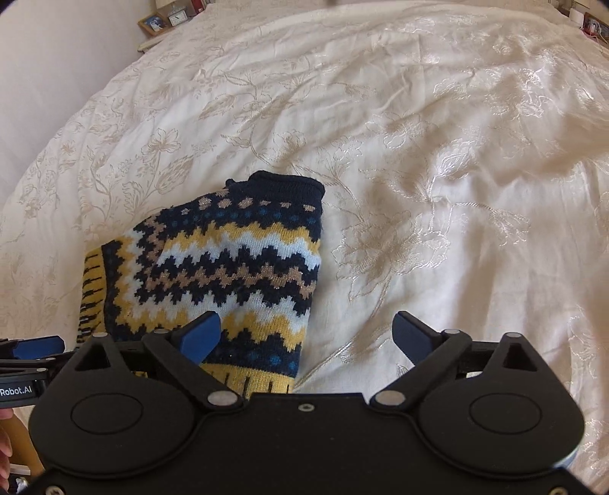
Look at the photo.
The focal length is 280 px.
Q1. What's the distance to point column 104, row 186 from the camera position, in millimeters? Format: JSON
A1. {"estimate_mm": 313}

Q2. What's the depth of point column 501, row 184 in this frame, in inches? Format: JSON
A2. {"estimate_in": 7.6}

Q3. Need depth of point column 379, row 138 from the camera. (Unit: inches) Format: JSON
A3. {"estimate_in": 9.5}

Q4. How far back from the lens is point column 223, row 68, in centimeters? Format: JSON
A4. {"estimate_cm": 40.0}

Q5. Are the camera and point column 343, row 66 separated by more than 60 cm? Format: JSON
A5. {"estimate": false}

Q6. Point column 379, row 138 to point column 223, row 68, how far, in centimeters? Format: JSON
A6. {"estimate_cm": 33.7}

